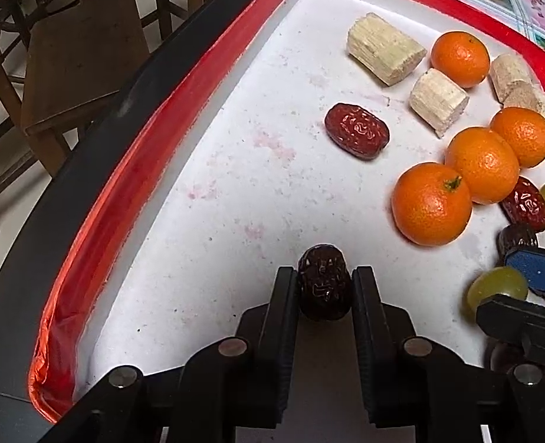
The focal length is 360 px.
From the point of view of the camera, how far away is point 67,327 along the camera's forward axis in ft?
0.328

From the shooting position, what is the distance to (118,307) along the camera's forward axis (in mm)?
124

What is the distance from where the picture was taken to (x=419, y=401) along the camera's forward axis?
68mm

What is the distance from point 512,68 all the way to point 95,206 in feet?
0.769

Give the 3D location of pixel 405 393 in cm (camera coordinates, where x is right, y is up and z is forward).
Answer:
(2.8, -3.9, 7.1)

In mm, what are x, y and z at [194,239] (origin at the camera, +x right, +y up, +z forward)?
(-30, -7, 137)

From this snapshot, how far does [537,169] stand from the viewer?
0.173m

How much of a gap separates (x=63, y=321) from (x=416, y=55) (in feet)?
0.621

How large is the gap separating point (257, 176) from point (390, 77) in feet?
0.277

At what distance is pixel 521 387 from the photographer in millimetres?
59

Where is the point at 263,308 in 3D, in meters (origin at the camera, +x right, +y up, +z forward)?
(-0.003, -0.026, 0.108)

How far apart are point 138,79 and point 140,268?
10.6cm

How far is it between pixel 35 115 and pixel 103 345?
1.884 ft

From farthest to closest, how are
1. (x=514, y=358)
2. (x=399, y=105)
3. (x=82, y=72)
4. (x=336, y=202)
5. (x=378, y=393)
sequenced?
(x=82, y=72) > (x=399, y=105) > (x=336, y=202) > (x=514, y=358) > (x=378, y=393)

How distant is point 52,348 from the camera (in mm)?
92

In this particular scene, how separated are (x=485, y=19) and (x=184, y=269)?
246 mm

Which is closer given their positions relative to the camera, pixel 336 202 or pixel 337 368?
pixel 337 368

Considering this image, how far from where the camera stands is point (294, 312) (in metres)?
0.105

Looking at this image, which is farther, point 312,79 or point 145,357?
point 312,79

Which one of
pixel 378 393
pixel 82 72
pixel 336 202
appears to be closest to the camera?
pixel 378 393

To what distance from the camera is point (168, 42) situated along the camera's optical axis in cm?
19.3

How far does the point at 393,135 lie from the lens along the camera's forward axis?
0.167 m

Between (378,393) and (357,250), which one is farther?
(357,250)
